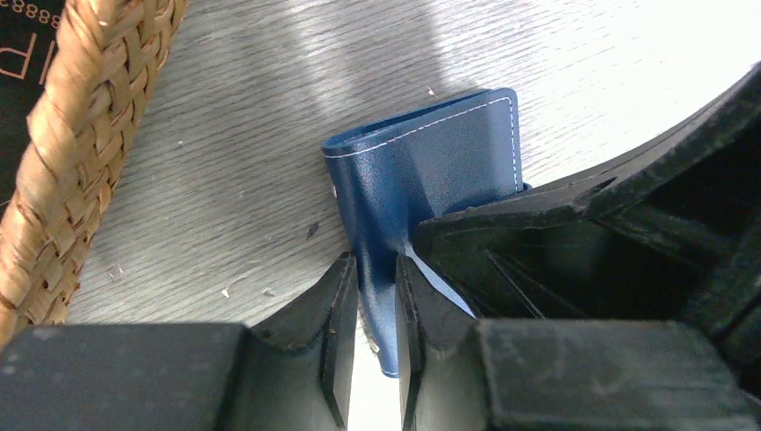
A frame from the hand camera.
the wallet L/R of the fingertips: right
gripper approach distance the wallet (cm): 2
